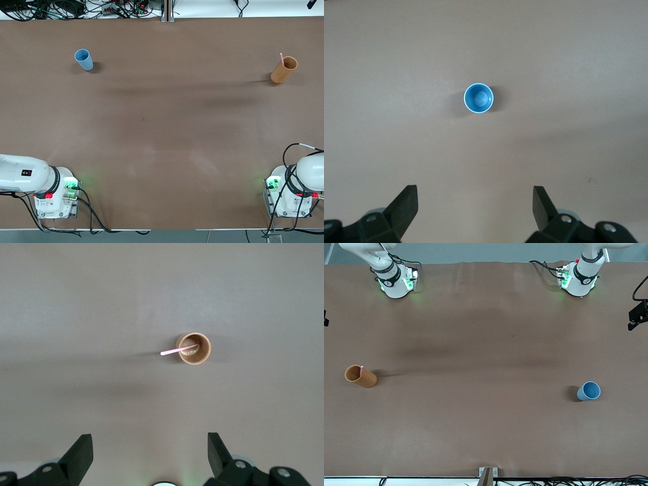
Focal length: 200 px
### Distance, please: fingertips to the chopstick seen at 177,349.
~15.7 inches

